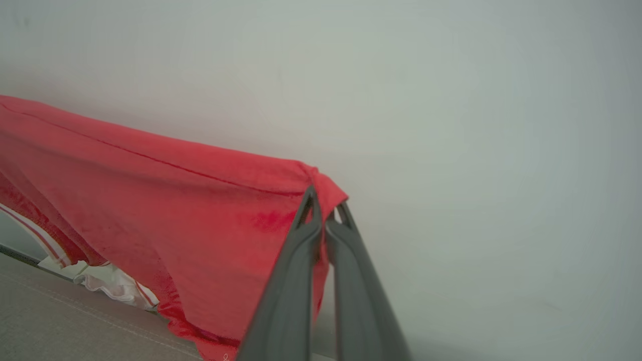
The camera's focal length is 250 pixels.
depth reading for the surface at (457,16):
13.3 cm
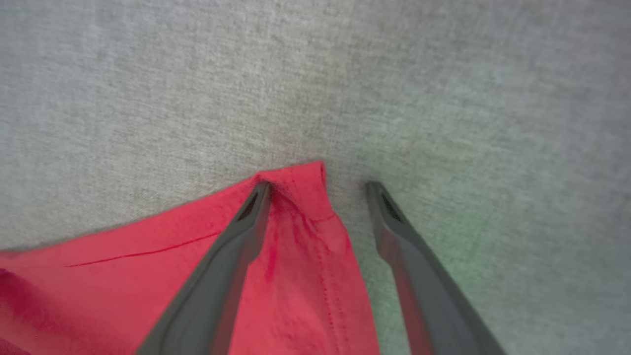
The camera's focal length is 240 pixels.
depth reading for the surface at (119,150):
9.8 cm
